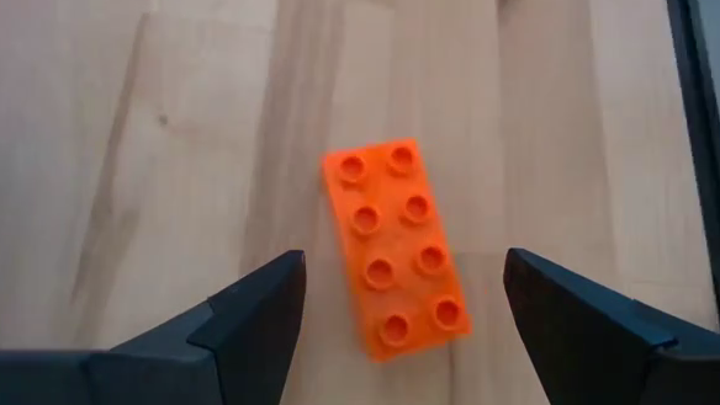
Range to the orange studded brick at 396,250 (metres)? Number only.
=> 0.113
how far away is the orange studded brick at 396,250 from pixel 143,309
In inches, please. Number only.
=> 3.0
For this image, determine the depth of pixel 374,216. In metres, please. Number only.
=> 0.114
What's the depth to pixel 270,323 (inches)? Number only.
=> 3.2
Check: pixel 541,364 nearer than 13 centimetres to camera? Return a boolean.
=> true
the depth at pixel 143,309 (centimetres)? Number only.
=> 11.9
